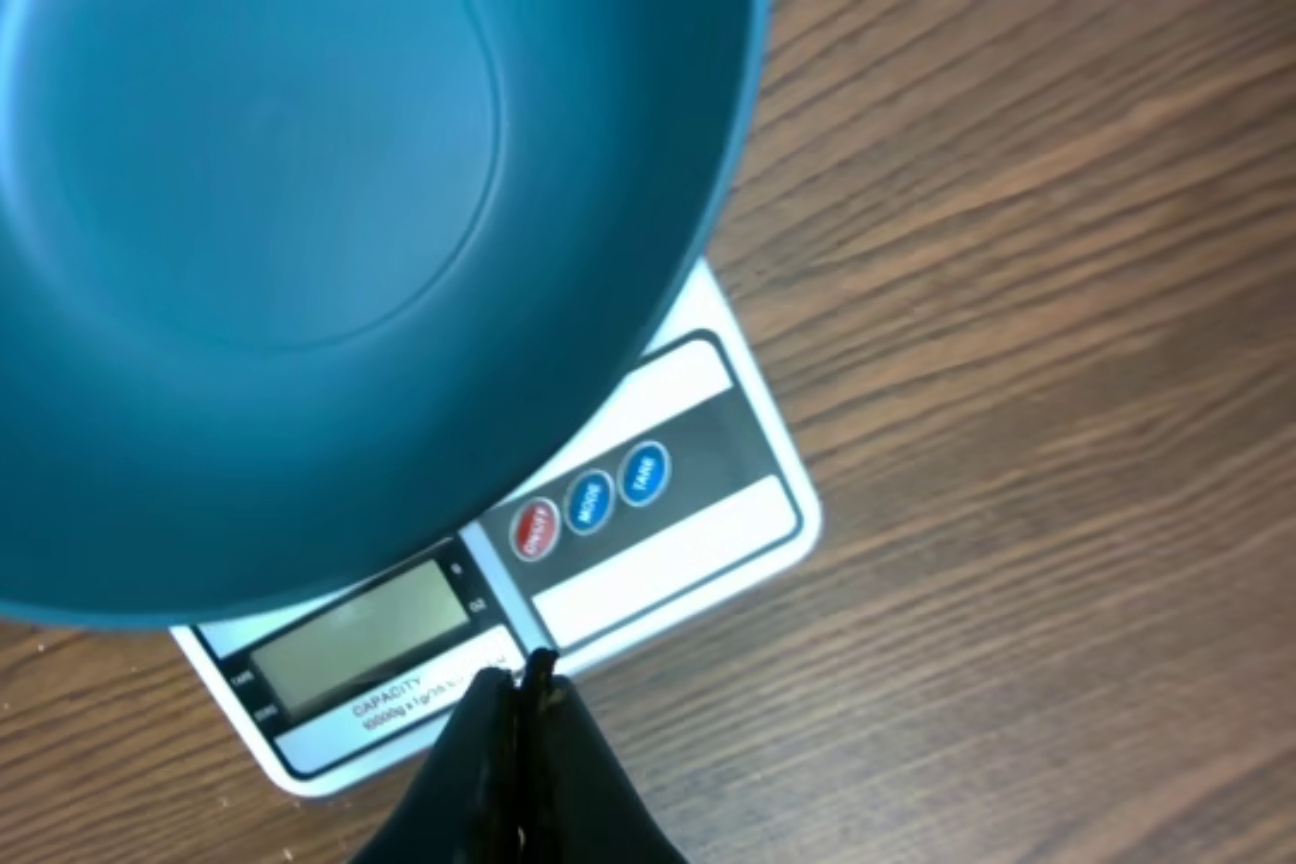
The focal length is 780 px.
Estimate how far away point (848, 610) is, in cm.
20.2
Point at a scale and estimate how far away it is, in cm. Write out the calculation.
Pixel: (666, 514)
Edges: (254, 756), (771, 397)
Span in the image = sqrt((771 - 254)^2 + (756 - 397)^2) = 629 px
Real span ≈ 15.3 cm
Distance from the camera = focal length * real span / span in the image = 780 * 15.3 / 629 = 19.0 cm
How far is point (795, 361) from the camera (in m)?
0.198
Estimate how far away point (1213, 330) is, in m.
0.194
